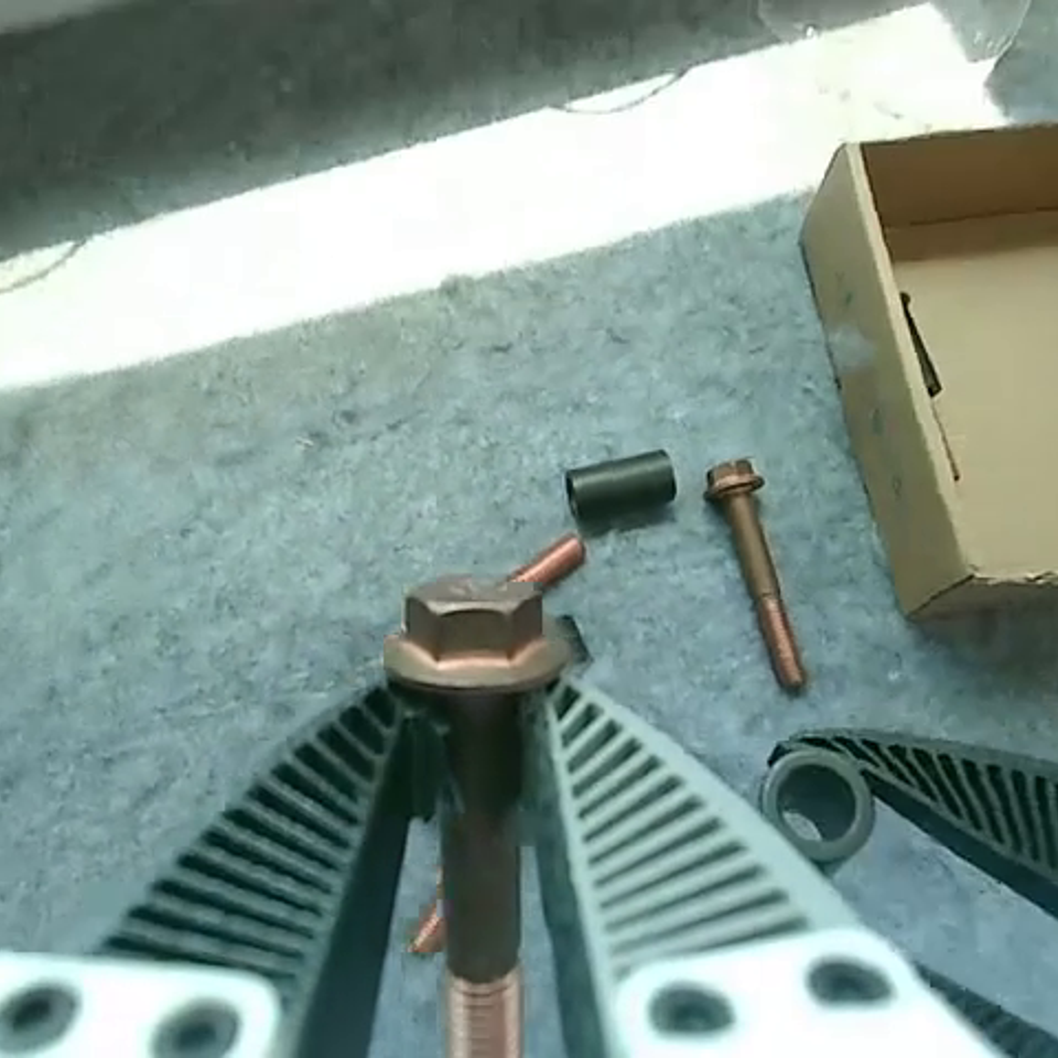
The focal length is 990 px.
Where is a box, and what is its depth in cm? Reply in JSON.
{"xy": [1015, 276], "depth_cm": 36.8}
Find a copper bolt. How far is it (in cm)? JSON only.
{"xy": [735, 479], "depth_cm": 33.1}
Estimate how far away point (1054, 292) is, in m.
0.37
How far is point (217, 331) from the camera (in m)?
0.37
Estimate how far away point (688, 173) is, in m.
0.39
